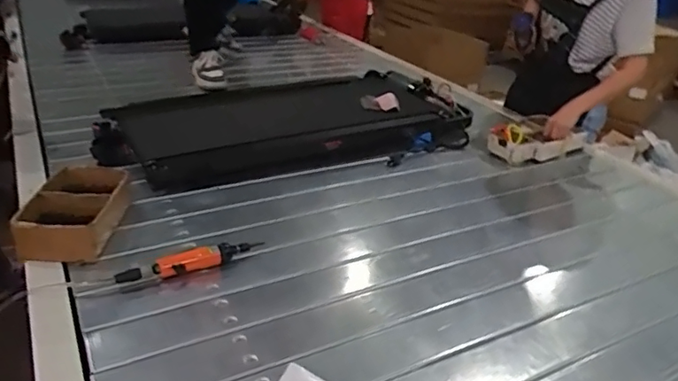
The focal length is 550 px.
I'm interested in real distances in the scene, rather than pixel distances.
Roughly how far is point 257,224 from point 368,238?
25.8 centimetres

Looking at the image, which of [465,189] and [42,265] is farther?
[465,189]

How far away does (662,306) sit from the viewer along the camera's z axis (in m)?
1.108

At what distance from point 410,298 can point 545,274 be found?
0.339 metres

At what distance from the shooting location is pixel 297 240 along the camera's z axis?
1.237m

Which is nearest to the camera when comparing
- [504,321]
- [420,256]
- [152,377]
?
[152,377]

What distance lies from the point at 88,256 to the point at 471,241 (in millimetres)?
826

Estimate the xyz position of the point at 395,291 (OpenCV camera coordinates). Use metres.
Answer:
(0.110, 0.196, 1.080)

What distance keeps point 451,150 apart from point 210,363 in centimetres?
114.0

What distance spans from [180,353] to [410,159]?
0.967 m

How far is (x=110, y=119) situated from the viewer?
1628mm

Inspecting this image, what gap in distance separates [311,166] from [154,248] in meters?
0.515

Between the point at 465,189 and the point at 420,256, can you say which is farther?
the point at 465,189

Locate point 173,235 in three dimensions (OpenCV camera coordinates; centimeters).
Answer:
(-36.0, 9.7, 120.1)

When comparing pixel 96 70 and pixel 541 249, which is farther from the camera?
pixel 96 70

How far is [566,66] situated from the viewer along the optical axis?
6.330 ft

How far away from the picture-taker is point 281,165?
150.0 centimetres

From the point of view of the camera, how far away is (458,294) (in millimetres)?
1094

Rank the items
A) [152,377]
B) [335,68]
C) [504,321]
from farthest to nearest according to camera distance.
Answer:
[335,68]
[504,321]
[152,377]

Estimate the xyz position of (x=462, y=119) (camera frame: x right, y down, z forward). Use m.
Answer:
(0.424, -0.245, 1.904)

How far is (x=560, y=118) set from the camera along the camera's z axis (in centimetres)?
180.9

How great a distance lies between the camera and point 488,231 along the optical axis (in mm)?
1349

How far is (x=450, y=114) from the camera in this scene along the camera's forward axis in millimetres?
1910
